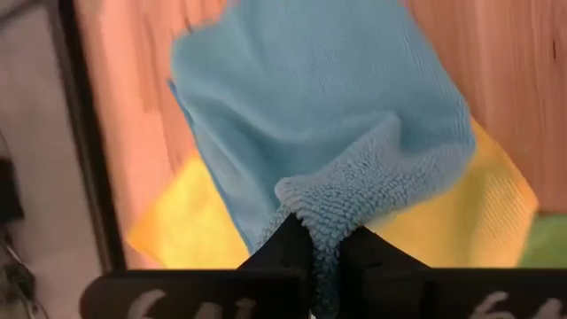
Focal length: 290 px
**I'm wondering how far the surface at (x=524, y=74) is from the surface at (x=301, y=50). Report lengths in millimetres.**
138

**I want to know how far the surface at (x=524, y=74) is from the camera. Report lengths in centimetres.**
16.1

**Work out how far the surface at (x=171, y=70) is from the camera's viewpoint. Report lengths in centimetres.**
25.9

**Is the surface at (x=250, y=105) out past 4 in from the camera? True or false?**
true

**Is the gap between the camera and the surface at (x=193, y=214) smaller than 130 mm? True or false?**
false

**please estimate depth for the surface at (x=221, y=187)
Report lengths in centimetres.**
24.7

